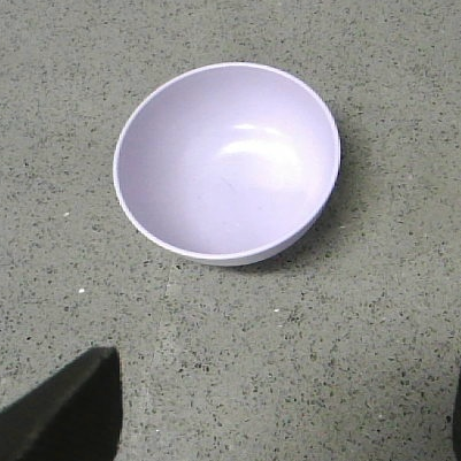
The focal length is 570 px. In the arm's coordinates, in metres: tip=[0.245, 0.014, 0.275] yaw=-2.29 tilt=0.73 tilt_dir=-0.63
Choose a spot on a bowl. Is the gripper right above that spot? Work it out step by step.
Bowl: at (227, 162)
Where the gripper would land: (313, 437)
Offset right in the image ≈ -0.057 m
Offset up in the image ≈ 0.173 m
Image right, in the arm's axes = (cos(yaw), sin(yaw)) = (cos(-2.29), sin(-2.29)) = (-0.659, -0.752)
Image up, in the arm's axes = (-sin(yaw), cos(yaw)) = (0.752, -0.659)
Move = offset right × image right + offset up × image up = -0.057 × (-0.659, -0.752) + 0.173 × (0.752, -0.659) = (0.168, -0.071) m
New position = tip + move = (0.245, 0.014) + (0.168, -0.071) = (0.413, -0.057) m
Distance to move = √(0.168² + (-0.071)²) = 0.182 m
Lined up (within 0.02 m)? 0.182 ≥ 0.02, so no
